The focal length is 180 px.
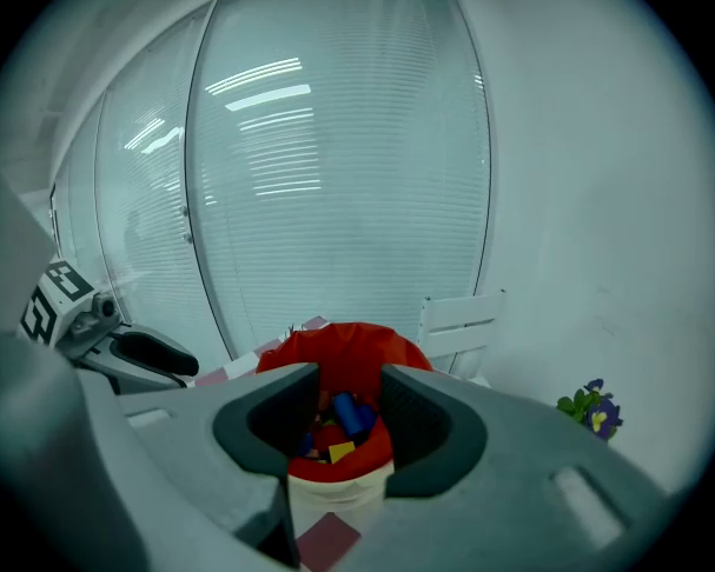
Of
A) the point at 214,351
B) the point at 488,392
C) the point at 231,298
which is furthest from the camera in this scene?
the point at 214,351

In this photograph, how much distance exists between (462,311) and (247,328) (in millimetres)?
868

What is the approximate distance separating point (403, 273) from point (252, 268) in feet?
1.797

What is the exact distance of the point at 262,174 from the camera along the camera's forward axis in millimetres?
476

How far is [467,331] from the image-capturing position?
61.5 centimetres

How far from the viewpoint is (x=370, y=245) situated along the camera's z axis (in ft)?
1.877

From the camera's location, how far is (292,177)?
1.590 feet

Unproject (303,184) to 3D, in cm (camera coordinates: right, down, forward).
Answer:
(-16.8, -31.8, 49.4)

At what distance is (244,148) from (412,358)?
0.730 metres

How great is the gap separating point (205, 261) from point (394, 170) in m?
0.776

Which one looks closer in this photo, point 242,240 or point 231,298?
point 242,240

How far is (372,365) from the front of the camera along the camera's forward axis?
211 mm

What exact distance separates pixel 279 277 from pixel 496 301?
2.694 feet

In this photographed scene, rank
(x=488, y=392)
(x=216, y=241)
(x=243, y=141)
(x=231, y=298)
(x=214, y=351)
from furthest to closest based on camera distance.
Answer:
(x=214, y=351) > (x=231, y=298) > (x=216, y=241) > (x=243, y=141) > (x=488, y=392)

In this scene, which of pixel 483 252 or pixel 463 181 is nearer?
pixel 463 181

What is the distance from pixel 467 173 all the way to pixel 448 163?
0.243 feet

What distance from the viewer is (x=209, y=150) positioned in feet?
1.382

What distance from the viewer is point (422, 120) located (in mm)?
412

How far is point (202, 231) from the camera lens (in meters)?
0.535

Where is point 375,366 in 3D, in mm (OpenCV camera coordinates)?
(22, 99, 209)

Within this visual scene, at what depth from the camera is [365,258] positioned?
588 mm

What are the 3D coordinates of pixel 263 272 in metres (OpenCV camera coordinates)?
(-0.345, -0.048, 0.604)
